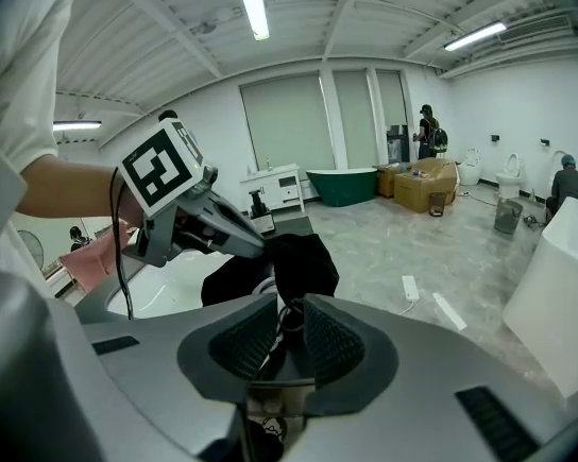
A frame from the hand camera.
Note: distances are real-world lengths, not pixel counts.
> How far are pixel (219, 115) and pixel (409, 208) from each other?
Approximately 374 cm.
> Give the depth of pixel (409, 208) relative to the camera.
201 cm from the camera.
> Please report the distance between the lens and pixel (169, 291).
About 45 cm from the camera.
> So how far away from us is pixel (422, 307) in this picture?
Its depth is about 83 cm.
